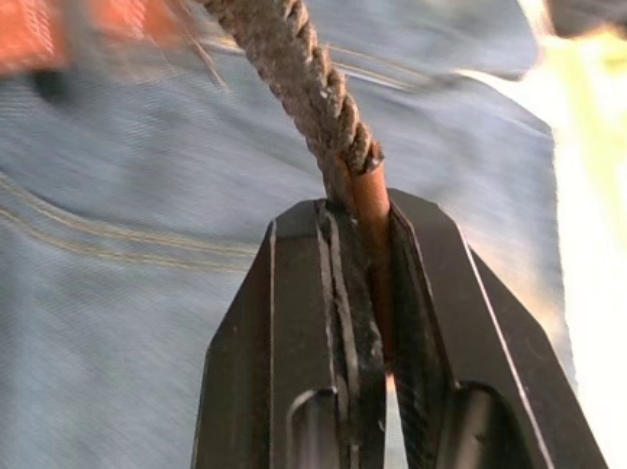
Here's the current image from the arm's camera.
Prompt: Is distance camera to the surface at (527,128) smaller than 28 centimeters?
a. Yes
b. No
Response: b

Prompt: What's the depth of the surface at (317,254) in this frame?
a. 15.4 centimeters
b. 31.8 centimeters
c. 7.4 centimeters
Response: c

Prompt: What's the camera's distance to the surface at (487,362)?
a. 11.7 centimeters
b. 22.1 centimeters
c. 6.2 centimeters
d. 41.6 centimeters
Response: c

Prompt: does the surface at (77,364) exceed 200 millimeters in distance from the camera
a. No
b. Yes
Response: a

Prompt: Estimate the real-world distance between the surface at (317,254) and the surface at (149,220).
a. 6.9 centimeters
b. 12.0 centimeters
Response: b

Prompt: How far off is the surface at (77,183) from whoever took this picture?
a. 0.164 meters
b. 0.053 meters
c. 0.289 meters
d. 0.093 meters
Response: a

